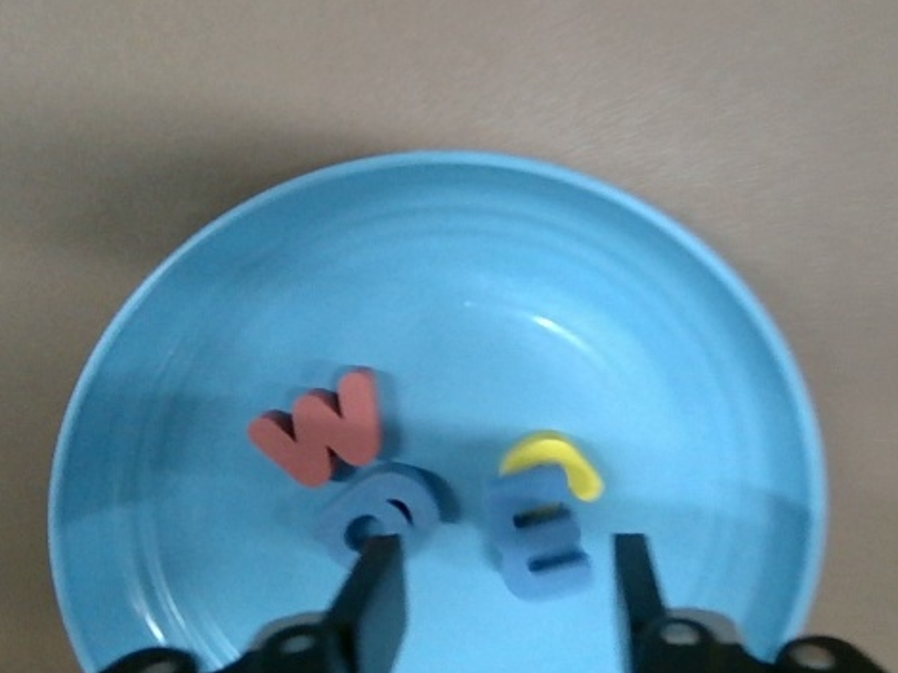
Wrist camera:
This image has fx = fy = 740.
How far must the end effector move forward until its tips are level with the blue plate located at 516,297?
approximately 43 millimetres
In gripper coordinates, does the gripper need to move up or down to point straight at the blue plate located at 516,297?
up
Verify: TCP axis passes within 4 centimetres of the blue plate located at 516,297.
no
